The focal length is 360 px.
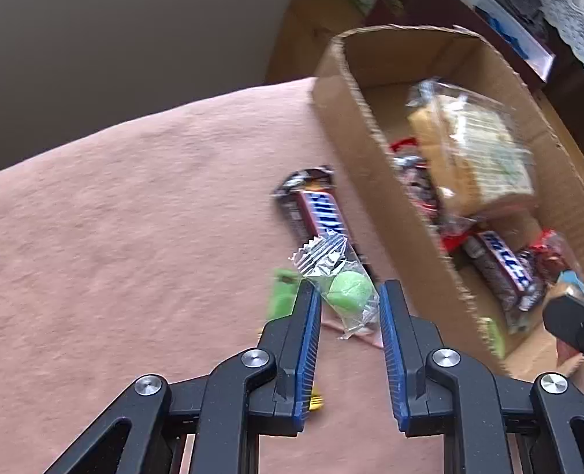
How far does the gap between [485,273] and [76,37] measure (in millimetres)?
711

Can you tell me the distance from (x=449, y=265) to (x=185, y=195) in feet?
0.504

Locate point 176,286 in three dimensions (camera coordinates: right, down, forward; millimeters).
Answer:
(-65, 28, 191)

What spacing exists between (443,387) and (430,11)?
0.705m

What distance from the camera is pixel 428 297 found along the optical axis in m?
0.195

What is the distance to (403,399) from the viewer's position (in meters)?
0.072

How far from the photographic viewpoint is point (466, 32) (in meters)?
0.236

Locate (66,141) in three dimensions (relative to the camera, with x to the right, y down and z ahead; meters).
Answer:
(-0.568, -0.211, 0.731)

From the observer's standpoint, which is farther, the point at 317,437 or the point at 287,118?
the point at 287,118

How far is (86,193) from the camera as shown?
0.192 metres

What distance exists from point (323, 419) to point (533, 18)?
99.4 centimetres

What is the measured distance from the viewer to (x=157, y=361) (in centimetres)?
17.6

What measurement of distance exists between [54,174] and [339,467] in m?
0.246

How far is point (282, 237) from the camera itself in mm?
215

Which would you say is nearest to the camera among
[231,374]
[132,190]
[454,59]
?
[231,374]

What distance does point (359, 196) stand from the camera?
0.234 m

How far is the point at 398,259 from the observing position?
0.214 meters

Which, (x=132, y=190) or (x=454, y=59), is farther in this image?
(x=454, y=59)

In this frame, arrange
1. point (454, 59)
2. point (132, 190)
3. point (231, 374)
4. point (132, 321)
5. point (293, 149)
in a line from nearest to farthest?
1. point (231, 374)
2. point (132, 321)
3. point (132, 190)
4. point (293, 149)
5. point (454, 59)

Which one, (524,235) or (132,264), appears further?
(524,235)

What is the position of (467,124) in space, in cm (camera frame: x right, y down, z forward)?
(10.5, -6.8, 18.9)

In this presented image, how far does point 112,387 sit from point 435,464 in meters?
0.201

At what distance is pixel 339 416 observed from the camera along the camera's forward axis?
18.8 cm
